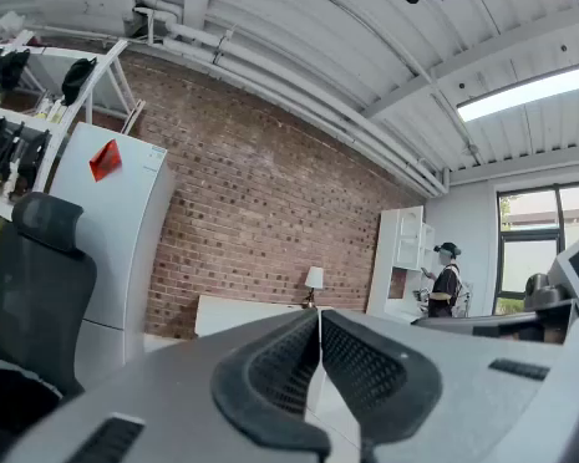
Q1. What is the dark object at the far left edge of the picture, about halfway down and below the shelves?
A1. It is an office chair with a headrest.

Q2. what is distance of the spot at <380, 249> to the camera
A2. 2.04 m.

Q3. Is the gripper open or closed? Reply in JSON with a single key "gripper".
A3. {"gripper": "closed"}

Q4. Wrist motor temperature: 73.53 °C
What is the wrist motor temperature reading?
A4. The wrist motor temperature reads 73.53 °C.

Q5. distance from camera to the spot at <228, 301>?
A5. 1.40 m.

Q6. Work out how far the spot @ <249, 314> is from the camera's viewpoint.
A6. 1.26 m.

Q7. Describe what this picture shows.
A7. A wide-angle view past a robot gripper's dark fingers shows a room with a brick wall, a white fridge, a lamp, white cabinets, a person in a dark hat and a window on the right.

